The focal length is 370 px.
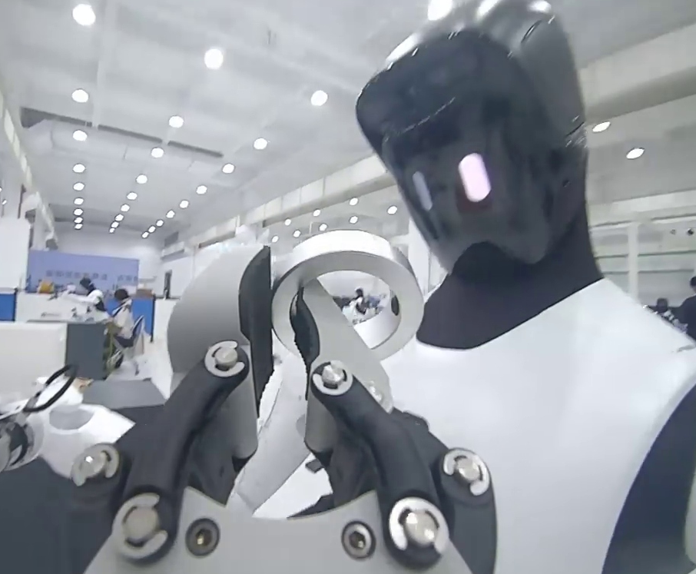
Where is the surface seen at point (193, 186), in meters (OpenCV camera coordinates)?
(-3.267, -2.169, 7.404)

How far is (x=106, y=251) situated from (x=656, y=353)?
8.42 metres

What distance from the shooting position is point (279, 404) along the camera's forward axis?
1.757 feet

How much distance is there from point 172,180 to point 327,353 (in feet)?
26.98

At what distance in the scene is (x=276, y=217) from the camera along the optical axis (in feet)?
26.28

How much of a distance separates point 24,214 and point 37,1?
4113 millimetres

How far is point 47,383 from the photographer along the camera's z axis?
0.40 metres

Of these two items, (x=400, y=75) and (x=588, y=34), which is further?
(x=588, y=34)

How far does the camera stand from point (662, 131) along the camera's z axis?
551.0cm

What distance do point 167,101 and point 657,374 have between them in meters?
6.71

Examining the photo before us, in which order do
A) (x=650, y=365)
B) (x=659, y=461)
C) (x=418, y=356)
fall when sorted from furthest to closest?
1. (x=418, y=356)
2. (x=650, y=365)
3. (x=659, y=461)

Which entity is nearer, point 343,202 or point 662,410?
point 662,410

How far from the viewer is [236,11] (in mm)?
4017

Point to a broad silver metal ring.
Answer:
[338,248]

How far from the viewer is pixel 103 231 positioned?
6929mm

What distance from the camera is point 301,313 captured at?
4.70 inches

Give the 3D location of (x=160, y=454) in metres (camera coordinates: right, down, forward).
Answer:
(-0.035, 0.032, 0.064)

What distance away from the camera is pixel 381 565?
0.06 metres
